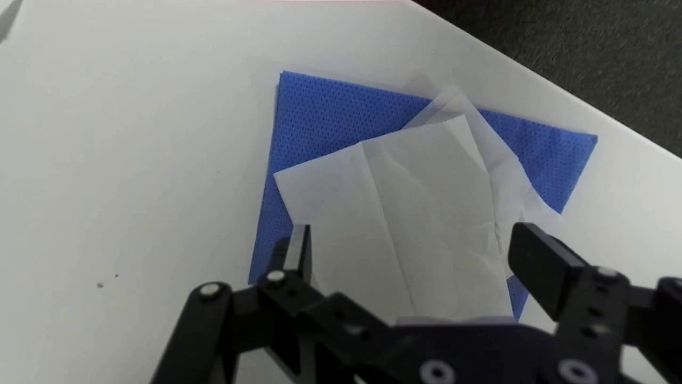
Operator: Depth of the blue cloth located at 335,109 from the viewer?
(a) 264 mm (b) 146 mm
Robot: a
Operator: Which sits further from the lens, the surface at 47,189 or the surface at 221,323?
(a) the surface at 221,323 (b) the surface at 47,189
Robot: b
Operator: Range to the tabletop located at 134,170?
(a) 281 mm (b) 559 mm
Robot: a
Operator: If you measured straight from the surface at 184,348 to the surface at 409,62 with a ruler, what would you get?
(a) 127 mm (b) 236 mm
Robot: b
